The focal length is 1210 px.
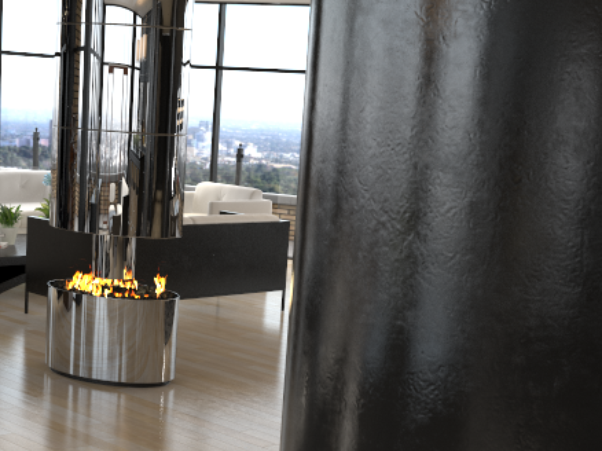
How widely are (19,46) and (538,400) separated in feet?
37.0

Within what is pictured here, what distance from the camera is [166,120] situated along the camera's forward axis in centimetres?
694

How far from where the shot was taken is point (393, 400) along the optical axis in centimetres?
211

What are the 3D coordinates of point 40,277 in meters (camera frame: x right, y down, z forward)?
(-1.95, 0.38, 9.01)

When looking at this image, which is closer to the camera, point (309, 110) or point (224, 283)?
point (309, 110)

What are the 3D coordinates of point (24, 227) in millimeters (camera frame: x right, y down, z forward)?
(-2713, 19, 11801)

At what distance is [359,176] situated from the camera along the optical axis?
83.6 inches

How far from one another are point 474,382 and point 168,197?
199 inches

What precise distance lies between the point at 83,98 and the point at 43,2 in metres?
6.19

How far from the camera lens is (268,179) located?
44.4 feet

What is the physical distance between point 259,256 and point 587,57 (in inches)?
310

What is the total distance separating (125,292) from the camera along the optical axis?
7.17 m

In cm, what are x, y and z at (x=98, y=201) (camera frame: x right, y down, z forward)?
(-117, -14, 698)

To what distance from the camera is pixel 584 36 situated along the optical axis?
2002mm

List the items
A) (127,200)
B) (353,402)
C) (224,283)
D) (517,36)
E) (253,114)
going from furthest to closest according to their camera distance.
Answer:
1. (253,114)
2. (224,283)
3. (127,200)
4. (353,402)
5. (517,36)

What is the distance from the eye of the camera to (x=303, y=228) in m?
2.25

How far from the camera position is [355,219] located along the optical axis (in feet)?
7.00

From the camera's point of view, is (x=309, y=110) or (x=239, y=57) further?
(x=239, y=57)

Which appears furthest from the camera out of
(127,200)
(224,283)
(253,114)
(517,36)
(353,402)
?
(253,114)

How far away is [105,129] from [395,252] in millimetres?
5034

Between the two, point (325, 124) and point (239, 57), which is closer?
point (325, 124)

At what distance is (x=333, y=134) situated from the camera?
2.16 meters

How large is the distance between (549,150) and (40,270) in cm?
738
